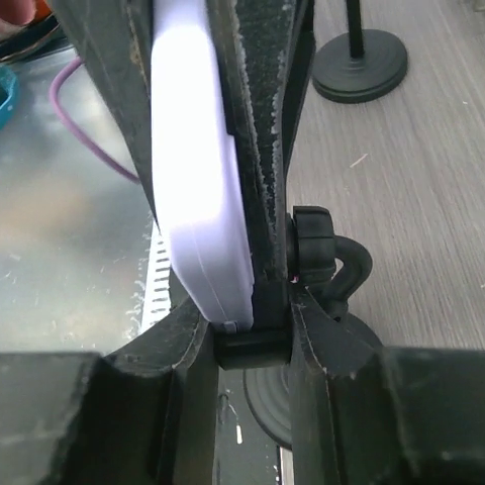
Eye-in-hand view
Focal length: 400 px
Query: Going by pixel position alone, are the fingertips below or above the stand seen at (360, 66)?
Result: below
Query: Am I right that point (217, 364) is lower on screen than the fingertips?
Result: yes
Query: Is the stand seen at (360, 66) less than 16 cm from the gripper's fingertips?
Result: no
